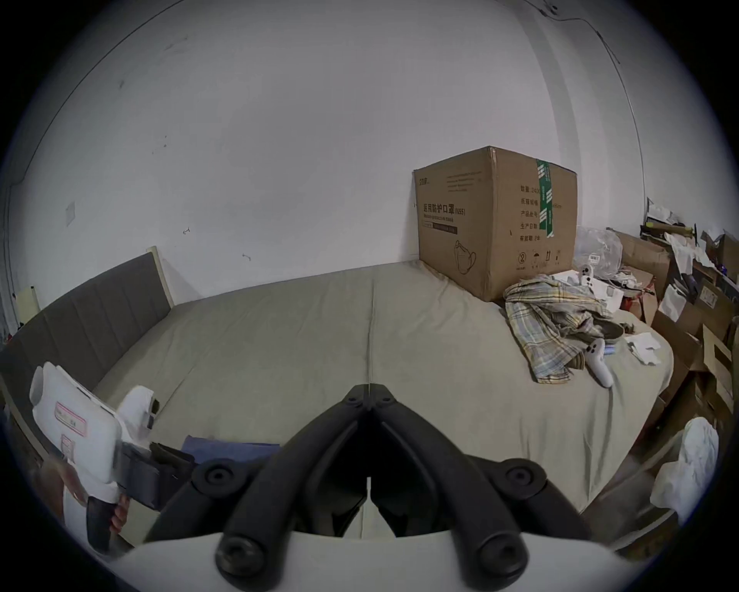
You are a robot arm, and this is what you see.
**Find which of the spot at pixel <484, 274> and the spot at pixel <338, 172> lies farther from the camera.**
the spot at pixel <338, 172>

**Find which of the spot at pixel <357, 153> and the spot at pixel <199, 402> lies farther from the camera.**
the spot at pixel <357, 153>

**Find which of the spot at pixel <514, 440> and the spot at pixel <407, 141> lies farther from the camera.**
the spot at pixel <407, 141>

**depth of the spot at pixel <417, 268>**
102.5 cm

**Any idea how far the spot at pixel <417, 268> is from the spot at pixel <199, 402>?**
97.8 cm

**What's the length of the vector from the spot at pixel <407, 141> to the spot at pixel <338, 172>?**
40.6 cm

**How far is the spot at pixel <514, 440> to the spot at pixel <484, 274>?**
53.4 cm

